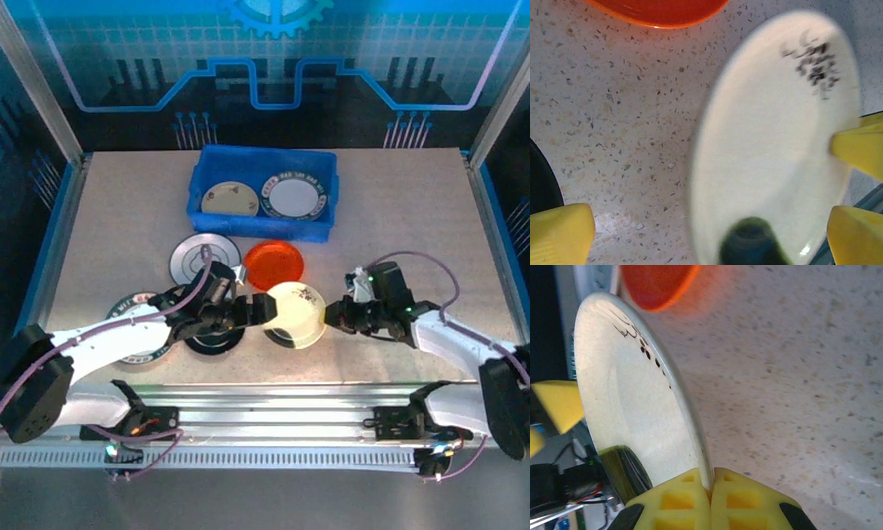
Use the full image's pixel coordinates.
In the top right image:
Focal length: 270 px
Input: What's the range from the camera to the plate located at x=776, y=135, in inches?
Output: Around 6.2 inches
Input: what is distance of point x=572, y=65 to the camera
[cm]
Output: Around 13.4 centimeters
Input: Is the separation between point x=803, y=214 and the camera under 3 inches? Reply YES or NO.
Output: NO
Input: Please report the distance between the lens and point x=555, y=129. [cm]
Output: Around 13.2 centimeters
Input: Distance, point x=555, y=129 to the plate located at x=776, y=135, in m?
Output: Around 0.118 meters
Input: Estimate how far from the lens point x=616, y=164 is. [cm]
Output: Around 15.2 centimeters
